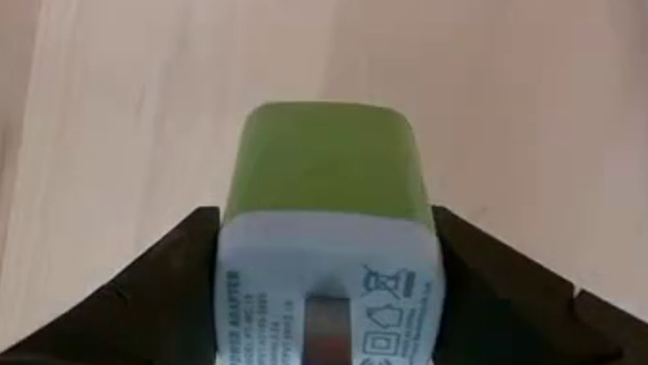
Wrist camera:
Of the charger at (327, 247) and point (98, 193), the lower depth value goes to the charger at (327, 247).
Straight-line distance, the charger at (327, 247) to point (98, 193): 5.5 in.
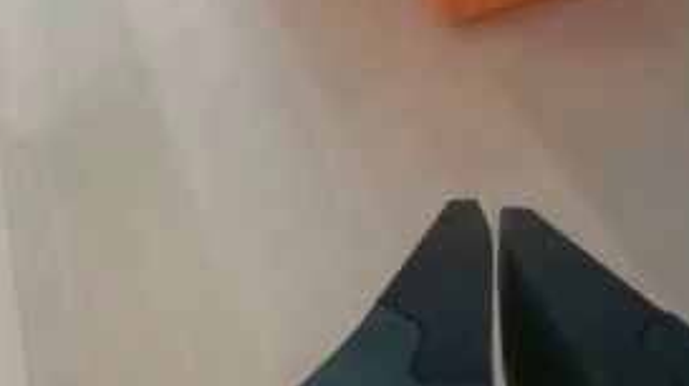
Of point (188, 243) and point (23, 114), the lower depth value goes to point (188, 243).
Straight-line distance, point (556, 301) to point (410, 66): 7.1 in.
